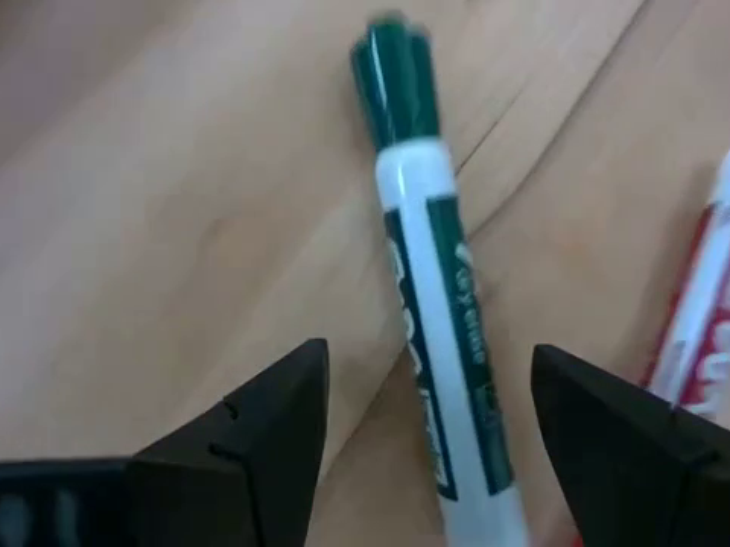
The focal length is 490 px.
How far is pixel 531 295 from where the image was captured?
0.121 meters

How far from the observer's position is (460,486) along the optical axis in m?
0.103

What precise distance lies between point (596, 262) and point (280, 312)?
0.080 m

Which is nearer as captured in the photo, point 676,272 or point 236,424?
point 236,424

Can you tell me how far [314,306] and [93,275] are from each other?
48 millimetres

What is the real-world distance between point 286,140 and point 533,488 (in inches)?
4.10

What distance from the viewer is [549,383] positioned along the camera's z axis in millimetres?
94

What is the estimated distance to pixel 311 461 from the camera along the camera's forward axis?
0.089 metres

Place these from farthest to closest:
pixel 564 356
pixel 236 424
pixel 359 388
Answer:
pixel 359 388 > pixel 564 356 > pixel 236 424

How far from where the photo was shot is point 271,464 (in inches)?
2.71

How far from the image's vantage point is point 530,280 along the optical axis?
0.397 ft

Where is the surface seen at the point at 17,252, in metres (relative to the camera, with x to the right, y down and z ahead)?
(-0.074, -0.004, 0.108)

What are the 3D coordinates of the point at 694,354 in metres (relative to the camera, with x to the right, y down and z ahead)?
(0.077, 0.019, 0.110)

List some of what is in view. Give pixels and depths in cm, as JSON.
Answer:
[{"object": "worktop", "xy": [130, 198], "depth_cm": 11.1}, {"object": "red marker", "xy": [717, 304], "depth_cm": 11.0}, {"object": "green marker", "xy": [437, 318], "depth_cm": 10.2}]

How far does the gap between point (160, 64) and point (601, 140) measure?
4.23 inches

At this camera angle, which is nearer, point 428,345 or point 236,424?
point 236,424

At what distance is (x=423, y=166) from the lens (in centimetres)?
10.1

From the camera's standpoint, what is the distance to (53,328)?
0.109 metres
